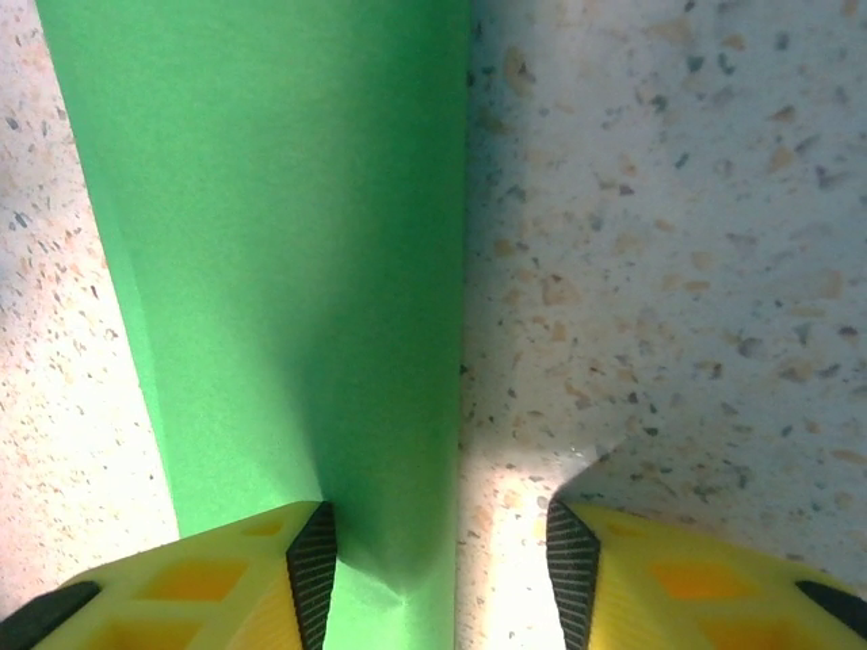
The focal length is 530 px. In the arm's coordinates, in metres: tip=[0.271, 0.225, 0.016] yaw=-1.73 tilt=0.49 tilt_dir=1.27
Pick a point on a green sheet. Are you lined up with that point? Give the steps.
Green sheet: at (272, 142)
Spot straight below the gripper: (462, 501)
Offset right in the picture ≈ -0.032 m
Offset up in the picture ≈ 0.064 m
Picture right, in the arm's axes = (cos(yaw), sin(yaw)) = (cos(-1.73), sin(-1.73)) = (-0.159, -0.987)
Picture up, in the arm's axes = (-sin(yaw), cos(yaw)) = (0.987, -0.159)
Move = offset right × picture right + offset up × picture up = -0.032 × (-0.159, -0.987) + 0.064 × (0.987, -0.159) = (0.068, 0.021) m
Target = tip + move = (0.271, 0.225) + (0.068, 0.021) = (0.339, 0.246) m
Length of the move = √(0.068² + 0.021²) = 0.071 m
Lined up (within 0.02 m)? 0.071 ≥ 0.02, so no
